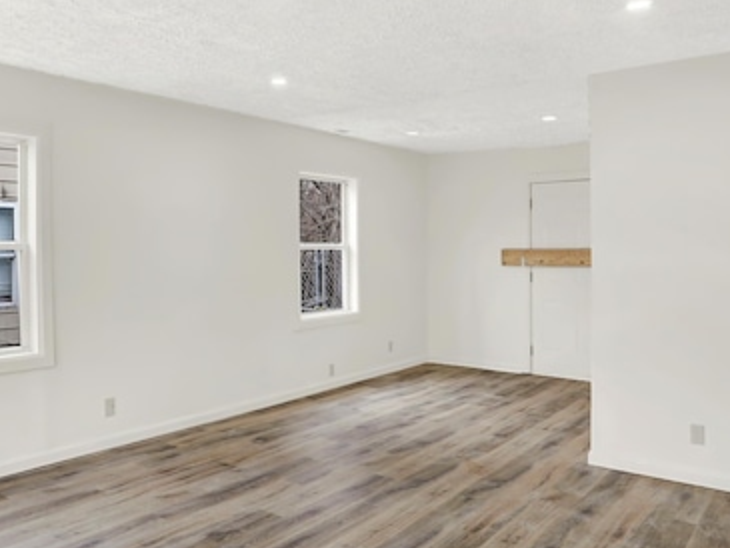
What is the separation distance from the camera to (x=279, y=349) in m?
5.70

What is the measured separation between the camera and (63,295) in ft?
13.2

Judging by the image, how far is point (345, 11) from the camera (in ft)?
9.74

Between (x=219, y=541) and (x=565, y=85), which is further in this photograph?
(x=565, y=85)

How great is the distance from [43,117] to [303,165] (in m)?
2.49

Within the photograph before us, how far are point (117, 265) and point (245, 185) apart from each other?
1390mm

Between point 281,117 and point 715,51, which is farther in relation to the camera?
point 281,117

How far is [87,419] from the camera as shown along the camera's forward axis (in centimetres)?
418

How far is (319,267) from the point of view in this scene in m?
6.50

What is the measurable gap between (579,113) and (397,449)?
2979 millimetres

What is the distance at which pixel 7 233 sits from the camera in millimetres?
4099

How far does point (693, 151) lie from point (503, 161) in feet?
11.3

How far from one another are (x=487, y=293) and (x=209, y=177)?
3644 millimetres

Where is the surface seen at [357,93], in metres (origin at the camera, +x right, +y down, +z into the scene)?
(-0.07, -1.26, 4.54)

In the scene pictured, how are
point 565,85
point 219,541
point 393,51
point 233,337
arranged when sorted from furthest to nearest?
point 233,337 → point 565,85 → point 393,51 → point 219,541

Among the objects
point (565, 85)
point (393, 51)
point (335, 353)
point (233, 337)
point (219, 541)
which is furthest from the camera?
point (335, 353)

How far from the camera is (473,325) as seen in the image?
24.7ft

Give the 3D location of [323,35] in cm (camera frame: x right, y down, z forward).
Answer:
(-22, -121, 330)

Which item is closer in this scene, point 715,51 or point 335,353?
point 715,51

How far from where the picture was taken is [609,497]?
372 cm

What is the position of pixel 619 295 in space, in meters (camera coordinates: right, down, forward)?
(1.52, 0.12, 4.13)

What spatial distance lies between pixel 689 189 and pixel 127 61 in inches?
129

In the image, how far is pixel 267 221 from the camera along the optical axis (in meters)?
5.56
